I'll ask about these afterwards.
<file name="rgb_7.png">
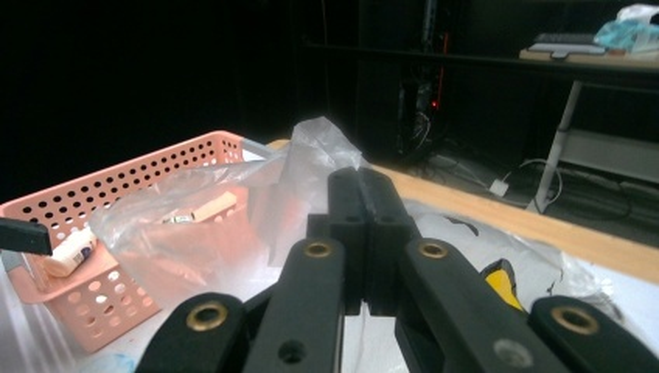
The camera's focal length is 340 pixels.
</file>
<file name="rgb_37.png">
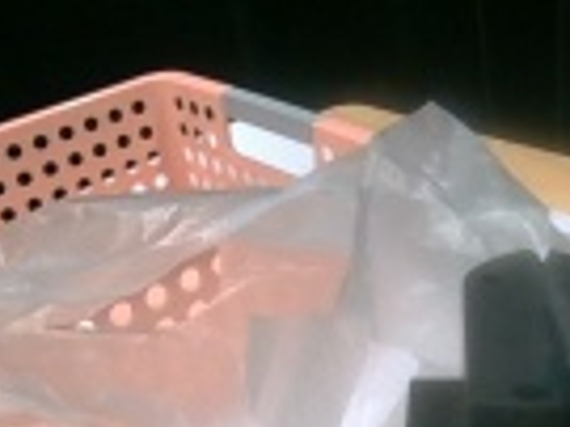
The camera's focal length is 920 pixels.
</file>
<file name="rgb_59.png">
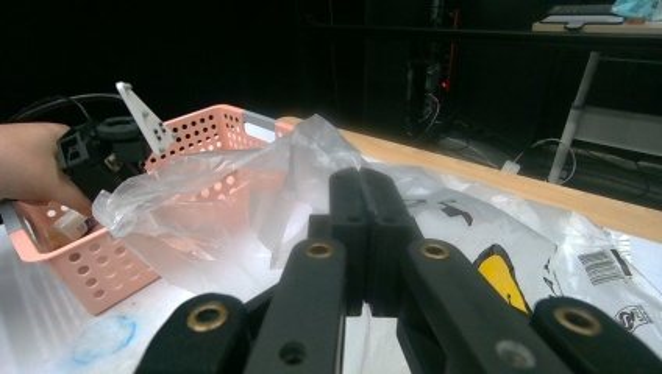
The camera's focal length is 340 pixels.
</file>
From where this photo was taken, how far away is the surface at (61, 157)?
approx. 301 millimeters
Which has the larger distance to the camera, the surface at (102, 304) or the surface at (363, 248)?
the surface at (102, 304)
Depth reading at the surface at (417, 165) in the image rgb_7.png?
approx. 1996 millimeters
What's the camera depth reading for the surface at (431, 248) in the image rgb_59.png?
approx. 75 millimeters
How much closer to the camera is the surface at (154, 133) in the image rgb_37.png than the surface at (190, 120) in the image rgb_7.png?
654 millimeters
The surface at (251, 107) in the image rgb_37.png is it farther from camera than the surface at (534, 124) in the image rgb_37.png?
no
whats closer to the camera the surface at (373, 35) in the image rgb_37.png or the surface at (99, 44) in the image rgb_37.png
the surface at (99, 44) in the image rgb_37.png
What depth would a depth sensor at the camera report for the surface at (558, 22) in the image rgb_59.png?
approx. 1010 millimeters
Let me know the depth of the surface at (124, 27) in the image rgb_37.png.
approx. 1340 millimeters
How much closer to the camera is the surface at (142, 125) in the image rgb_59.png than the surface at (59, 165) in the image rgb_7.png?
605 millimeters
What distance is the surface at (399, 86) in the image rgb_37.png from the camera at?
approx. 1667 millimeters
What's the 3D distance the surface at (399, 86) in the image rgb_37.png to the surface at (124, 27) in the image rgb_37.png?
approx. 529 millimeters
